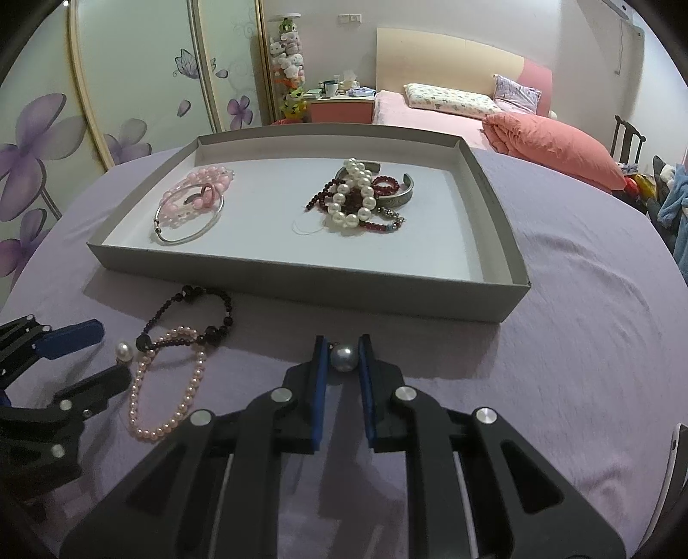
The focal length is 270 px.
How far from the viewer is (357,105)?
1.51m

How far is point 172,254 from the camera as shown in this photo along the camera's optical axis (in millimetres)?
129

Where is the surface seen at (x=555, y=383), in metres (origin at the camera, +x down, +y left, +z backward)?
(0.058, -0.120, -0.104)

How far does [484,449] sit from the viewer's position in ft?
0.17

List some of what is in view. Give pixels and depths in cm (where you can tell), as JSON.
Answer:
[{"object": "grey tray", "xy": [301, 280], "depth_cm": 12.5}, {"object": "white pearl bracelet", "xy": [357, 198]}, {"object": "lilac tabletop", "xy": [559, 344], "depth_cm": 11.9}, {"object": "grey pearl", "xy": [343, 358], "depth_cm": 11.5}, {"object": "metal cuff", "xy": [406, 193], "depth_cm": 19.6}]

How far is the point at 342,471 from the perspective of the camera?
9.0cm

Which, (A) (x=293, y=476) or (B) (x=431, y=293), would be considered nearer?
(A) (x=293, y=476)

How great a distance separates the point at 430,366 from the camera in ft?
0.39

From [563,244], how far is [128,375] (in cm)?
33.5

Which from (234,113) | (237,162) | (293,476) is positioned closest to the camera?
(293,476)

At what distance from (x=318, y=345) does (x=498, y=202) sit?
146 mm

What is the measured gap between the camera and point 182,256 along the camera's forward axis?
128mm

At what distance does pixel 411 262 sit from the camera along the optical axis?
0.16 meters

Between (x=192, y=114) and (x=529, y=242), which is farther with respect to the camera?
(x=192, y=114)

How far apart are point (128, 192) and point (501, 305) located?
0.44m

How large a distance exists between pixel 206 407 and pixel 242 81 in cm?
195.9

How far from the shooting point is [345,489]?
0.279 ft

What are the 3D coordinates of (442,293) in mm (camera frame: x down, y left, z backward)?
(6, -46, -117)
